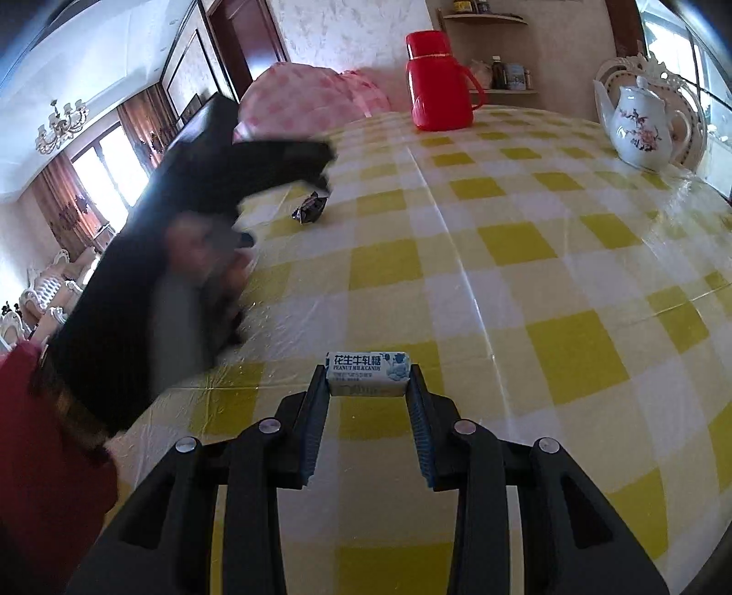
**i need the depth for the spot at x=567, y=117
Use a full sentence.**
The distance from the camera to the spot at x=567, y=117 is 50.8 centimeters.

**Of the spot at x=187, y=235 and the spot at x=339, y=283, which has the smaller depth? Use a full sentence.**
Checking the spot at x=187, y=235 against the spot at x=339, y=283, the one with less depth is the spot at x=187, y=235.

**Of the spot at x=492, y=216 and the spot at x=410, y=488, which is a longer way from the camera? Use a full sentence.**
Of the spot at x=492, y=216 and the spot at x=410, y=488, the one farther from the camera is the spot at x=492, y=216.

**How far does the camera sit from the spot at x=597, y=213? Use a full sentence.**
Measured from the camera, the spot at x=597, y=213 is 20.6 centimeters away.

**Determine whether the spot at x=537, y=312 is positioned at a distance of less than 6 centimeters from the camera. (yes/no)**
No

